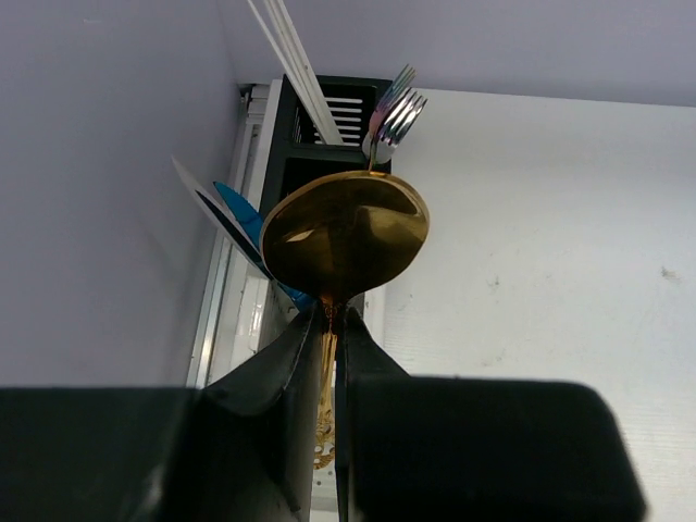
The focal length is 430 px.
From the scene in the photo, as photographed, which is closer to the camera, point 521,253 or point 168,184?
point 168,184

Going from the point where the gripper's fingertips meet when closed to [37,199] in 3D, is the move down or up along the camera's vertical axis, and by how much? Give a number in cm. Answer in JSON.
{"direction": "up", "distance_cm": 5.5}

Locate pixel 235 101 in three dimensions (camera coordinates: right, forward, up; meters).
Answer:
(-0.149, 0.583, 0.229)

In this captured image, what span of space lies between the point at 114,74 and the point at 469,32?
404 millimetres

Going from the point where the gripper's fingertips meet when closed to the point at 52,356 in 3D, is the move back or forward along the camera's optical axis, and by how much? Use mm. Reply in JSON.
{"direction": "forward", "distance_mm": 102}

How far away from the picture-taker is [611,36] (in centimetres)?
49.8

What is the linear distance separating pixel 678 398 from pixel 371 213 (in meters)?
0.456

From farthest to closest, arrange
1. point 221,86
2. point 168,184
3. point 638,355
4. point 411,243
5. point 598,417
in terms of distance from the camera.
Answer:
1. point 221,86
2. point 638,355
3. point 168,184
4. point 411,243
5. point 598,417

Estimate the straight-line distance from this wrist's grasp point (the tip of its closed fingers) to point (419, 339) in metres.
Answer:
0.302

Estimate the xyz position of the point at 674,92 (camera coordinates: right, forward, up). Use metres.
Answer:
(0.443, 0.563, 0.234)

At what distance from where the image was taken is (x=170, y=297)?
41.2cm

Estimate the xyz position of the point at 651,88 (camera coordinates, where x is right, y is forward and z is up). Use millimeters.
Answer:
(410, 559, 238)

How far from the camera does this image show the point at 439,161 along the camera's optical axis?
1.734ft

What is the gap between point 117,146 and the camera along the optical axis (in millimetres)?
308

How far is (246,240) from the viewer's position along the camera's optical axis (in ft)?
1.005

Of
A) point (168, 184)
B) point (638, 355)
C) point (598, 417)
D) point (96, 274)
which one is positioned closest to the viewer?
point (598, 417)

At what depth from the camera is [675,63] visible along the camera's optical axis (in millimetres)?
525

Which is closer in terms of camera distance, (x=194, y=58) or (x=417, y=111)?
(x=417, y=111)

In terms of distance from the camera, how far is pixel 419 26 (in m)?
0.506

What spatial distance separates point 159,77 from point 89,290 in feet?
0.643

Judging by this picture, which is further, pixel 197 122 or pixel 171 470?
pixel 197 122

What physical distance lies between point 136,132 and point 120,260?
0.102 meters

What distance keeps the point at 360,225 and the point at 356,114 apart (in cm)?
34.9

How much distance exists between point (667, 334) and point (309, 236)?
1.556 feet

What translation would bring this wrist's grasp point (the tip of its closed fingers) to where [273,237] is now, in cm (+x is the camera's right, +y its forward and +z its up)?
(-1.4, -2.9, 2.5)

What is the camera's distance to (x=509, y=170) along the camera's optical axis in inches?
20.56

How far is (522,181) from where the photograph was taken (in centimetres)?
51.6
